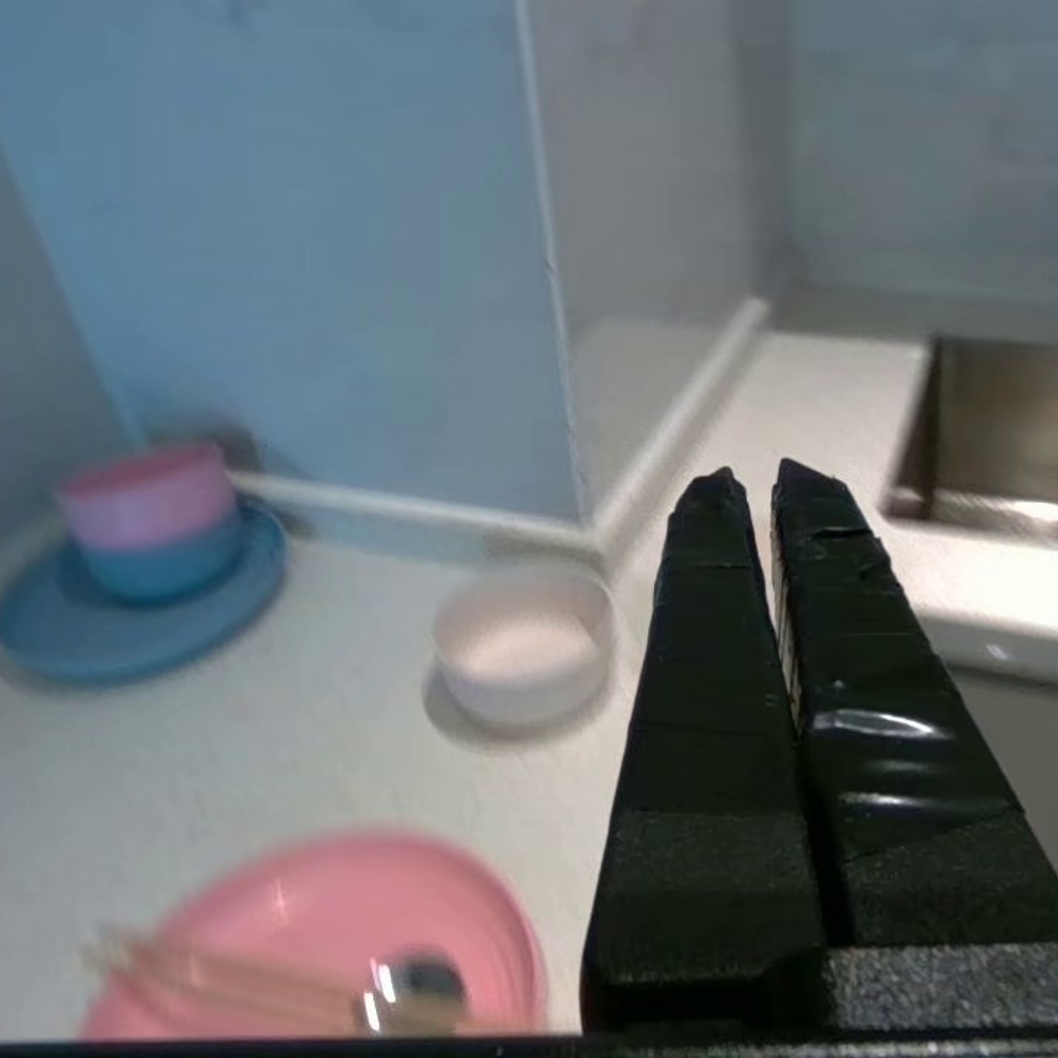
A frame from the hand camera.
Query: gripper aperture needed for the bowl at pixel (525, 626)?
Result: 113 millimeters
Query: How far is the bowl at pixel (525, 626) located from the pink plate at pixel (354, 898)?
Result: 221 millimeters
